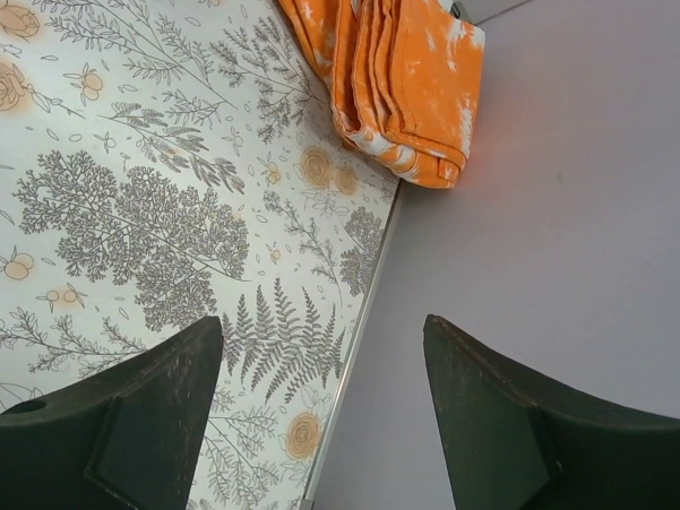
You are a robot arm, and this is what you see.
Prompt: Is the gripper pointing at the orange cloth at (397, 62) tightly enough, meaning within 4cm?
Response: No

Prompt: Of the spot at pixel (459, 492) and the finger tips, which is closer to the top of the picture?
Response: The finger tips

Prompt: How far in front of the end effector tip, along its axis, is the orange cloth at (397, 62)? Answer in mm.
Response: 304mm

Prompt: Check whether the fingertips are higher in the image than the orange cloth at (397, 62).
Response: No

